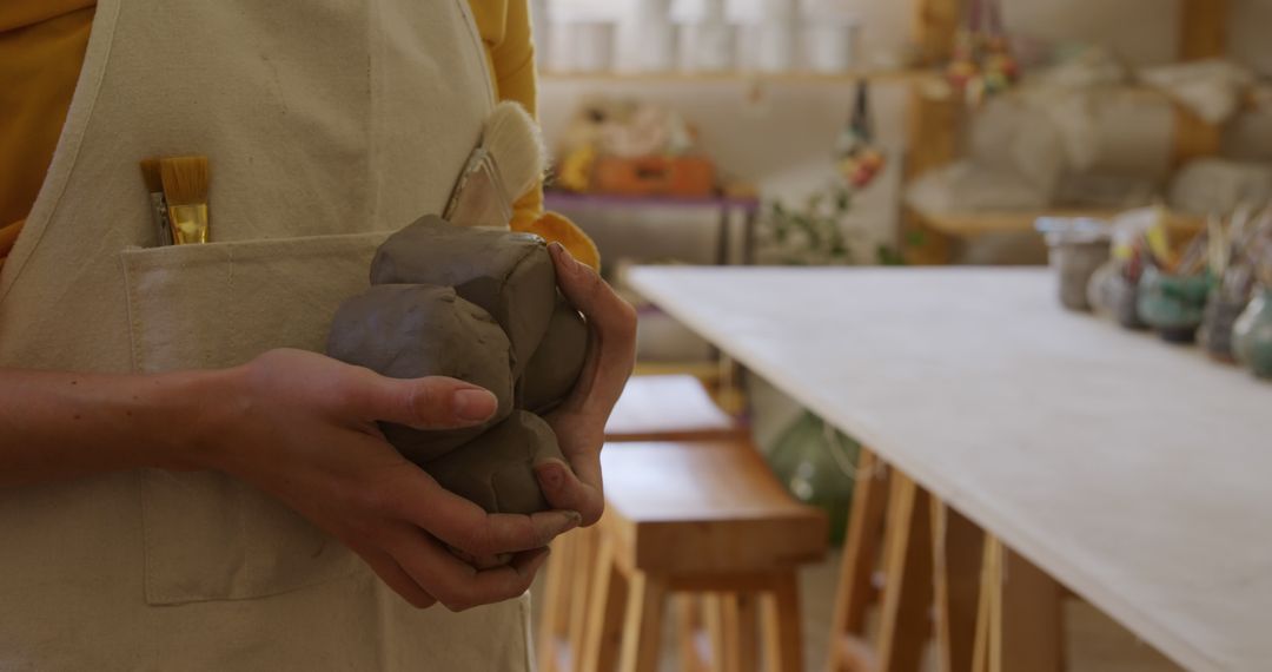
> What's the depth to the surface at <1211, 349>? I need it in m. Return JSON.
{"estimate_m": 2.55}
> What's the camera's distance to the surface at <313, 80>? I need it in m. Return JSON.
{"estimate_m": 1.51}
> Between the metal container near <1075, 256> and the clay ball near <475, 344>, which is at greater depth? Return JSON.
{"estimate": "metal container"}
> Tell me the distance between the camera and the lump of gray clay near <424, 351>. I need it in m. Return JSON.
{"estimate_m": 1.40}
> Depth reading at the surface at <484, 298>? I need it in m. Return JSON.
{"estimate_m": 1.45}
> What's the depth of the surface at <154, 160> in this frame? I need it in m. Return JSON.
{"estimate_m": 1.45}
